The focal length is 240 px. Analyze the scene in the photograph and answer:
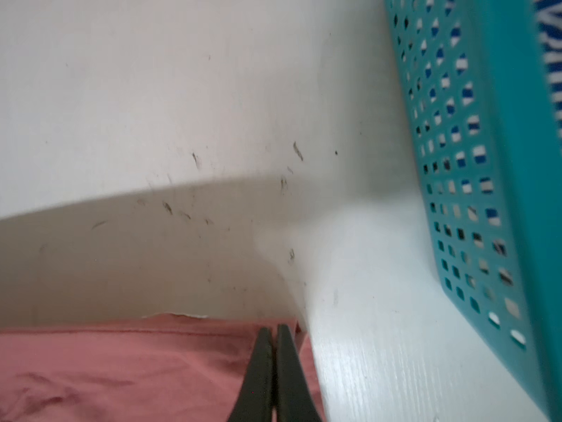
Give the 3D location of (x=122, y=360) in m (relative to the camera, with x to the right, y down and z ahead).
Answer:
(-0.105, 0.092, 0.153)

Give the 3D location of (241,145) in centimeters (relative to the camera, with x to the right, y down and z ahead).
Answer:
(-2.7, -4.2, 15.9)

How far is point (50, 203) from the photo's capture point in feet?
0.517

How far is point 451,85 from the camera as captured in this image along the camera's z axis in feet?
0.329

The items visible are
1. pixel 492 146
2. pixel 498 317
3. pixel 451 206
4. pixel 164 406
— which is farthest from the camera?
pixel 164 406

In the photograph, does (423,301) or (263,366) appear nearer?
(263,366)

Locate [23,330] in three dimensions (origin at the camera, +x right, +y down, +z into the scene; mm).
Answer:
(-176, 76, 155)

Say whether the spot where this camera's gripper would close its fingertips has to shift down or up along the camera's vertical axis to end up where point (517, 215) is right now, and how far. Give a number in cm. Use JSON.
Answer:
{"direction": "up", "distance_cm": 4.8}

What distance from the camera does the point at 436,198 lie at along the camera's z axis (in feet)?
0.450

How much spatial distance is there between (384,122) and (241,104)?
97mm

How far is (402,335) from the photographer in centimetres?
16.4

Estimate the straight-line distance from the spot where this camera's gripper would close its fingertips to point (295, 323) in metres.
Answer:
0.073

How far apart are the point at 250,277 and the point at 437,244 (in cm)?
12.0

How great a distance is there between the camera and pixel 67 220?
0.518 feet

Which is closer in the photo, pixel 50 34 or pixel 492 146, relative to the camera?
pixel 492 146

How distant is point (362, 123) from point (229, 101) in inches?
3.59

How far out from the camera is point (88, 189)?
0.518 feet

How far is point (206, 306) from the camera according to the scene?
0.526 feet

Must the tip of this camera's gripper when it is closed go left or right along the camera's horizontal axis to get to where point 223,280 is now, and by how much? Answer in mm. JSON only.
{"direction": "left", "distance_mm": 34}

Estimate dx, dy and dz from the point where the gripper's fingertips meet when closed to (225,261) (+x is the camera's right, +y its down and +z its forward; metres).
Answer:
(-0.033, -0.017, 0.065)

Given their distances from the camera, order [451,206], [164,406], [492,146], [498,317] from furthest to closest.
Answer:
[164,406]
[451,206]
[498,317]
[492,146]

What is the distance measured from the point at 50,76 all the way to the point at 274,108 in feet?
0.523

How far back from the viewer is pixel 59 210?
0.517 feet

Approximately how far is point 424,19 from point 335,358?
0.187 metres

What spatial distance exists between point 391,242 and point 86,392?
22.4 centimetres

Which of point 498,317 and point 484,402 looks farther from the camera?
point 484,402

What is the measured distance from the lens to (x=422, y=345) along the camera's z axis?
0.538 ft
